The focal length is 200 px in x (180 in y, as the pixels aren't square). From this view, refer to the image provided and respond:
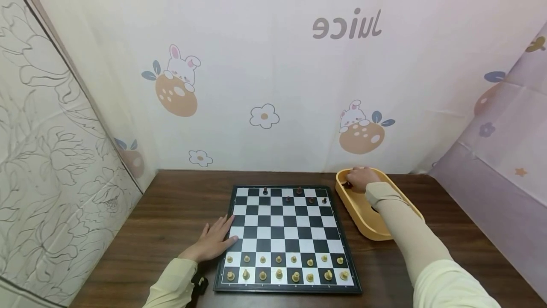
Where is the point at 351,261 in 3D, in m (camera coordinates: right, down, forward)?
(0.198, 0.278, 0.465)

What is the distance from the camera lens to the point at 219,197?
0.624 meters

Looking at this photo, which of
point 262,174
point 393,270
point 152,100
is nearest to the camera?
point 393,270

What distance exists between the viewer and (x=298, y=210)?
575 mm

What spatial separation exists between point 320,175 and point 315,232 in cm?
25.8

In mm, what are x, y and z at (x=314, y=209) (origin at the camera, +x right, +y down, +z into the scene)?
(138, 176, 574)

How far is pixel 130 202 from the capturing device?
60.1cm

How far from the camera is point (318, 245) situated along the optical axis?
497 mm

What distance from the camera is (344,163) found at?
2.302 ft

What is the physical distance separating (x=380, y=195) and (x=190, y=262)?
43.2cm

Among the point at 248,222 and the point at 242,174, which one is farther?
the point at 242,174

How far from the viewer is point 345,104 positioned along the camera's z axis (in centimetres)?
55.7

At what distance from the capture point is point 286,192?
2.062 feet

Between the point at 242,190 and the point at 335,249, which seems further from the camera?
the point at 242,190

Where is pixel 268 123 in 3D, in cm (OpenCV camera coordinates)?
(0.6, -10.3, 59.9)

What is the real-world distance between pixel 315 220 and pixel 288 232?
8.9 centimetres

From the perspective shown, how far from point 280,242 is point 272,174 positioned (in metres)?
0.266

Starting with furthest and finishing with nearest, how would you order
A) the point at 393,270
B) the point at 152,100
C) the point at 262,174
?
the point at 262,174 > the point at 152,100 > the point at 393,270

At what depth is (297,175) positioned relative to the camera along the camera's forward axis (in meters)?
0.715

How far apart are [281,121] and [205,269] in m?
0.463

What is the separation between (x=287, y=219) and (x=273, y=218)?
3.7cm

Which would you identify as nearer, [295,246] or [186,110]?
[295,246]

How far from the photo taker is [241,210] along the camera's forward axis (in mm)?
581
